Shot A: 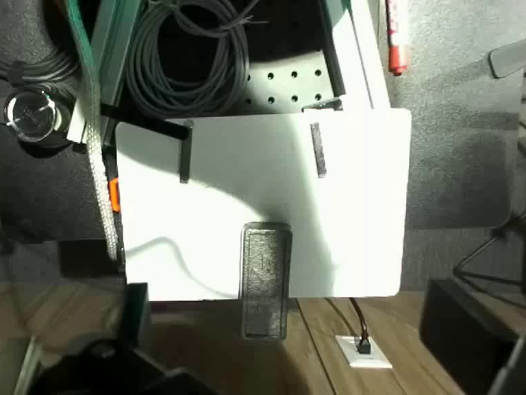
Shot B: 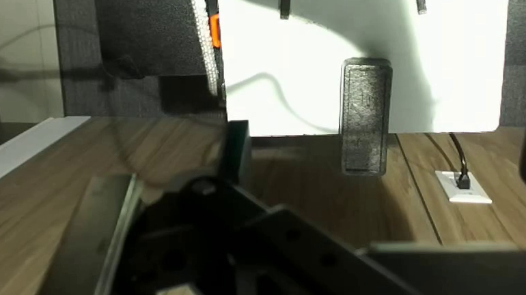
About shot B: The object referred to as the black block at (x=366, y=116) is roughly 0.132 m long.
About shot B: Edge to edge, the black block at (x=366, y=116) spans 0.054 m.
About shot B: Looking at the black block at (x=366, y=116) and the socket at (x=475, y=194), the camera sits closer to the black block.
